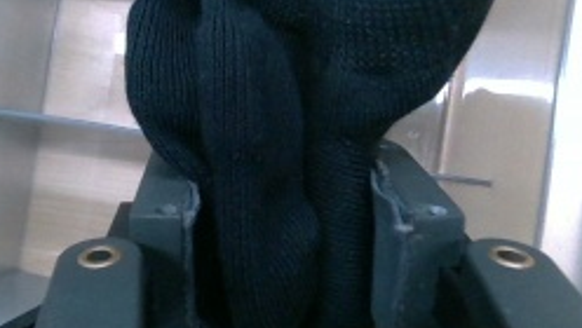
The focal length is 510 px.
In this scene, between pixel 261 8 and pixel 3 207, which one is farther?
pixel 3 207

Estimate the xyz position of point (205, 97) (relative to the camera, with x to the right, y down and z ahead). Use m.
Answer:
(-0.013, -0.010, 0.073)

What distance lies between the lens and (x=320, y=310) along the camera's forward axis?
8.9 centimetres

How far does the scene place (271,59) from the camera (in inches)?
2.98

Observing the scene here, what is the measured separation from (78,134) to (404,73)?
0.140 metres

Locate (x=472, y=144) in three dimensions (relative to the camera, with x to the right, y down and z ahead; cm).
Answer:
(5.5, -0.6, 16.2)

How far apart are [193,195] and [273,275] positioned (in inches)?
0.70

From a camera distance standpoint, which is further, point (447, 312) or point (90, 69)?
point (90, 69)

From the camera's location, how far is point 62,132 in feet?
0.596

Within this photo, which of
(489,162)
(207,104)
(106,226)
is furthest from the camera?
(106,226)

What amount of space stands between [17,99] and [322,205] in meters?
0.135

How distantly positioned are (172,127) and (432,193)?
42 mm

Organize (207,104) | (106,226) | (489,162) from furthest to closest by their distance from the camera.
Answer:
(106,226)
(489,162)
(207,104)

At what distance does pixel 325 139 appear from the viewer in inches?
3.29

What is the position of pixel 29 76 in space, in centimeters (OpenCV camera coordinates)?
(-9.5, -3.2, 17.5)

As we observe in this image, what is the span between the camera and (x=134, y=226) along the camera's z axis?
0.240ft

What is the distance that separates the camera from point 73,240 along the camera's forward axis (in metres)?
0.180

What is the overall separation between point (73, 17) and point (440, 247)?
16.3cm

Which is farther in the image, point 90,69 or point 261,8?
point 90,69

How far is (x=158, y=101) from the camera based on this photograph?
7.8 cm

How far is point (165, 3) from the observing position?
7.4 centimetres

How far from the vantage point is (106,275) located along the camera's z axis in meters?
0.064
